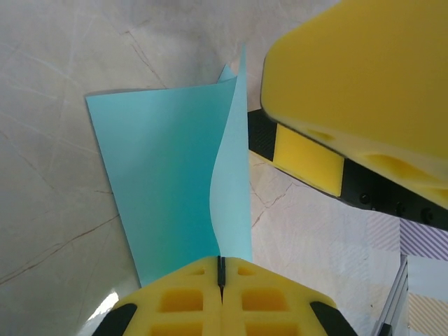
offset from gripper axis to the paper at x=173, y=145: left 2.0cm; up 3.2cm
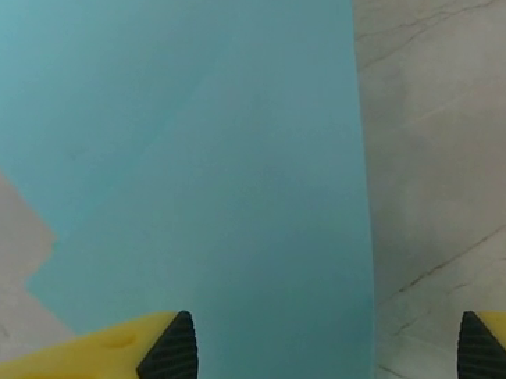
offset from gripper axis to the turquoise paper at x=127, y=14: left 5.2cm; up 3.7cm
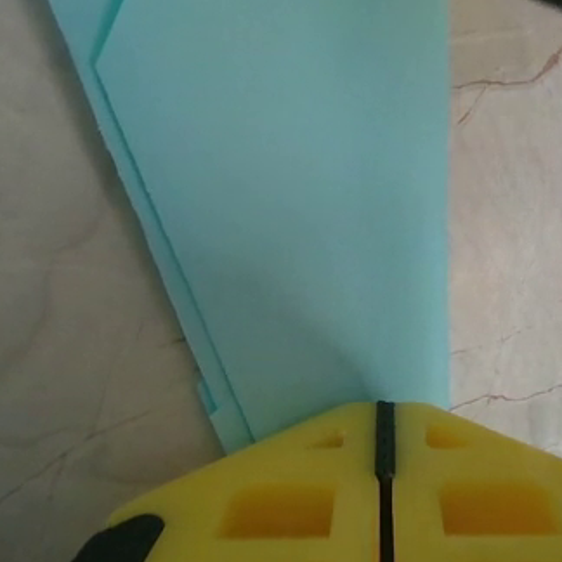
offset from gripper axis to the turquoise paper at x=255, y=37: left 1.5cm; up 5.3cm
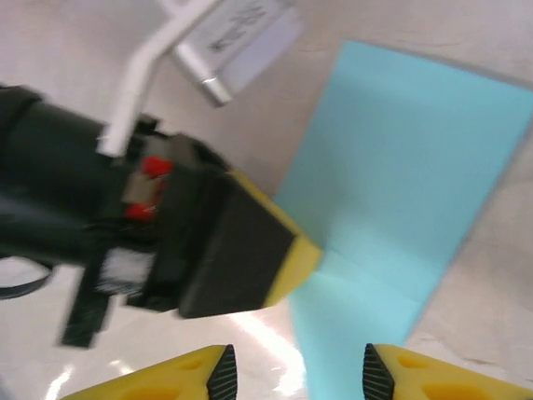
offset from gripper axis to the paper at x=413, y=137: right 5.4cm; up 3.4cm
